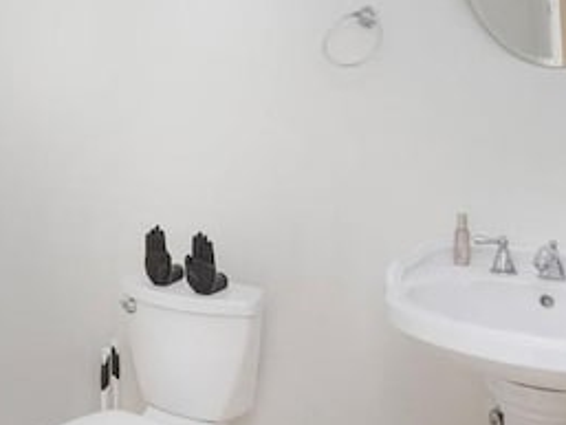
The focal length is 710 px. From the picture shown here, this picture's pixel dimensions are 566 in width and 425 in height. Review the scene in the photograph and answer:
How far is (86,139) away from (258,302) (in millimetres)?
744

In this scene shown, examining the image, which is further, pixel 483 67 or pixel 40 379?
pixel 40 379

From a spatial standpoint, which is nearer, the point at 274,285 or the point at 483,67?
the point at 483,67

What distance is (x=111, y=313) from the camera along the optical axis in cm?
233

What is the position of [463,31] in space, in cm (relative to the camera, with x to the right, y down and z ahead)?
(43, -43, 165)

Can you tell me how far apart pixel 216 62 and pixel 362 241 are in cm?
67

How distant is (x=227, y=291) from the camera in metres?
1.94

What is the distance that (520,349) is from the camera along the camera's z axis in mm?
1175

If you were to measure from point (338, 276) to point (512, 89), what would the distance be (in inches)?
26.5

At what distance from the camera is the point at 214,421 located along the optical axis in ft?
6.34

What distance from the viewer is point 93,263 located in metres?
2.24

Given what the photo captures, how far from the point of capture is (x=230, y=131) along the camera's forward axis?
80.9 inches

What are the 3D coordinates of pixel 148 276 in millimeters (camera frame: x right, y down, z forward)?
(-367, 170, 1986)

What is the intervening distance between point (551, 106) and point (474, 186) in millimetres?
256

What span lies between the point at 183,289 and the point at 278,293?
0.27 metres

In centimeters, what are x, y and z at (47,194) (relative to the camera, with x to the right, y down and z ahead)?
(-68, -6, 207)

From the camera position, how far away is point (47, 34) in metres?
2.01

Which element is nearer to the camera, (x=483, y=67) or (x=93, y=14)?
(x=483, y=67)

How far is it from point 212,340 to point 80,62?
36.0 inches

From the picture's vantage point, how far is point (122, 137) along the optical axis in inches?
88.9

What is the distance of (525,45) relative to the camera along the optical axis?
5.12 ft
